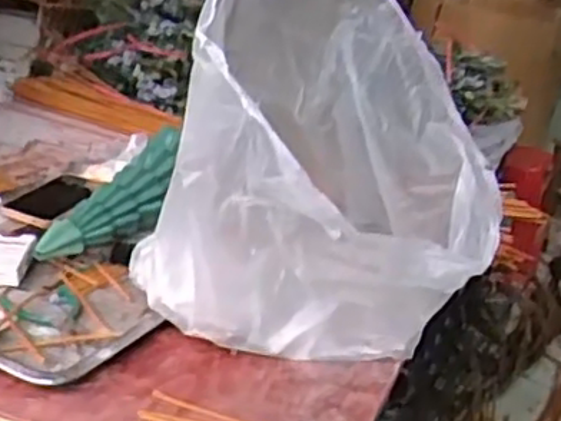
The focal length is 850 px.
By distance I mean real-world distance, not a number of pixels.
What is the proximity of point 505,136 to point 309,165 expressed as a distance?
1.111 m

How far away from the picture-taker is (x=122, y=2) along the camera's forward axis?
6.691ft

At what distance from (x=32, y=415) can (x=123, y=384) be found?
3.62 inches

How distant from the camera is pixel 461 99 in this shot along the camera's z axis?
1866 millimetres

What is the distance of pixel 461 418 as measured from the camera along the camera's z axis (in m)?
1.706

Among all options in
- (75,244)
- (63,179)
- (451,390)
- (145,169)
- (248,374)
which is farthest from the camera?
(451,390)

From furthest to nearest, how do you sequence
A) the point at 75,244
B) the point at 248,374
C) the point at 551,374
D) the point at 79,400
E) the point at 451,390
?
the point at 551,374 > the point at 451,390 > the point at 75,244 > the point at 248,374 > the point at 79,400

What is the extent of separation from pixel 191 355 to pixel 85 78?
45.88 inches

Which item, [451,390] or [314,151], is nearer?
[314,151]

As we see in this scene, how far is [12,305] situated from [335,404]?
0.348 meters

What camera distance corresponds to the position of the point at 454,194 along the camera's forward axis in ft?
2.594

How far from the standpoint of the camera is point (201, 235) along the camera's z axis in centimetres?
79.5

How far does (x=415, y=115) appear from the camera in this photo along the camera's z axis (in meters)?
0.812

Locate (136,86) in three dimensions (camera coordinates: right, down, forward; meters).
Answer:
(-0.317, -0.272, 1.860)

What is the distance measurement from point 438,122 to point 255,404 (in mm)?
314

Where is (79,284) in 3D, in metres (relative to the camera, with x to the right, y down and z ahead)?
(-0.229, 0.084, 0.951)

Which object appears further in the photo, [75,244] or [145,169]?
[145,169]

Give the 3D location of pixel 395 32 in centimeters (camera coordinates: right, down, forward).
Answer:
(10.8, -16.8, 81.3)

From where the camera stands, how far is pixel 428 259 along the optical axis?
0.711 meters

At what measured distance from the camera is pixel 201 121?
2.435 feet

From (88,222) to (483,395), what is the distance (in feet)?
3.470

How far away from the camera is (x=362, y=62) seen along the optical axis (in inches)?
32.17

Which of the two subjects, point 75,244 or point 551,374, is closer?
point 75,244
